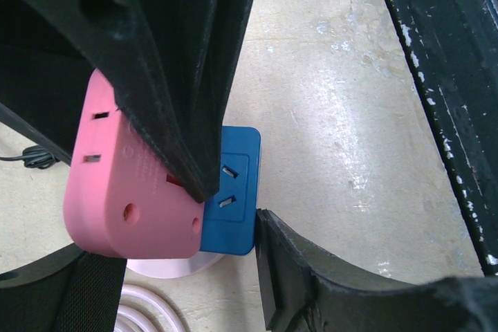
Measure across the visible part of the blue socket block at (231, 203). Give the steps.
Actual size: about 5.7 cm
Opposite edges: (226, 253), (239, 127)
Size in pixels = sqrt((239 - 226)^2 + (253 - 127)^2) = 127 px
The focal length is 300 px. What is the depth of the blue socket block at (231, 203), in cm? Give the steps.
Depth = focal length * actual size / size in pixels = 300 * 5.7 / 127 = 13.5 cm
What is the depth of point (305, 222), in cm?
20.8
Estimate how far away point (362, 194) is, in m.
0.206
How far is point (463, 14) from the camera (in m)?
0.220
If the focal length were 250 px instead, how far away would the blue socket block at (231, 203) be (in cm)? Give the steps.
Depth = focal length * actual size / size in pixels = 250 * 5.7 / 127 = 11.2 cm
